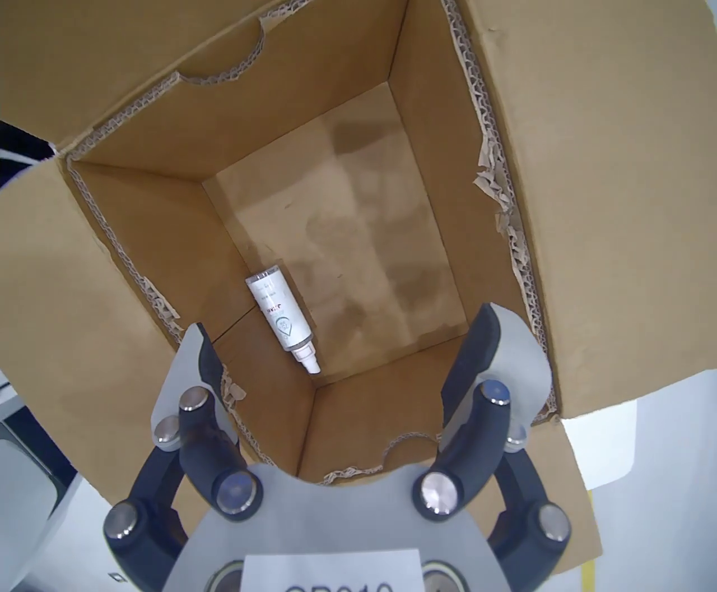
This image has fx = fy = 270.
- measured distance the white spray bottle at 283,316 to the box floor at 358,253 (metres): 0.113
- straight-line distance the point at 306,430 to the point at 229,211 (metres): 0.261
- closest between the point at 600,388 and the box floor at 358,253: point at 600,388
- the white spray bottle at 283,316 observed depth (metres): 0.304
